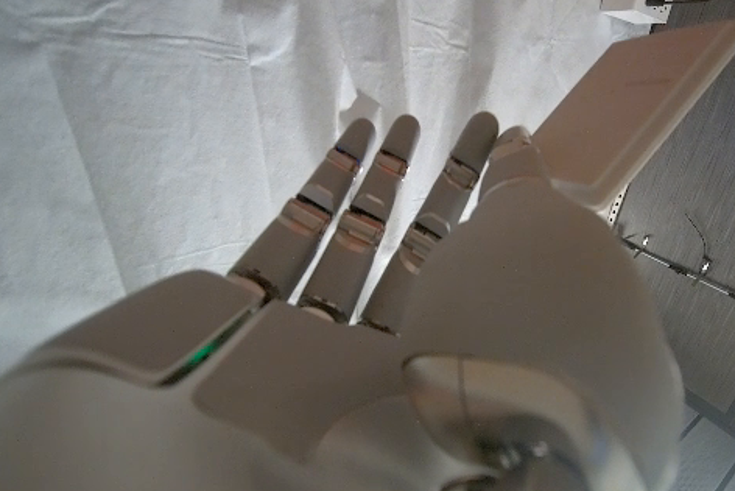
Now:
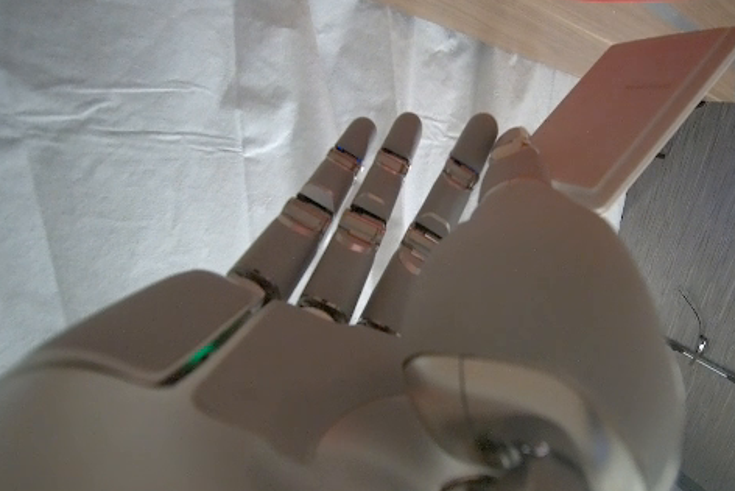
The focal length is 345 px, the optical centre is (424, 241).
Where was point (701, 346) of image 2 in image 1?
[705, 267]
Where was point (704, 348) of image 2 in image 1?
[708, 269]
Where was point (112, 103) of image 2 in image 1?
[120, 4]
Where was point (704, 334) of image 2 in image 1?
[708, 255]
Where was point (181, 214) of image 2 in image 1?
[197, 123]
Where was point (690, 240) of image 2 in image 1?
[699, 162]
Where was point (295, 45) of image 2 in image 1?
out of view
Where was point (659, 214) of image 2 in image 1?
[668, 138]
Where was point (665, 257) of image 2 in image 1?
[673, 182]
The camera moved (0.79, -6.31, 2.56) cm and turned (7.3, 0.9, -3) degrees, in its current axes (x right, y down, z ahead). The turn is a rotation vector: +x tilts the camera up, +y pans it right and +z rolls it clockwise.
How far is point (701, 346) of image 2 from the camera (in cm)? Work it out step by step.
Same point in image 1: (705, 267)
Lens distortion: small, but non-square pixels can throw off triangulation
Depth: about 167.9 cm
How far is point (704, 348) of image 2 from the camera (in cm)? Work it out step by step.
Same point in image 1: (708, 269)
Lens distortion: small, but non-square pixels can throw off triangulation
Depth: about 166.9 cm
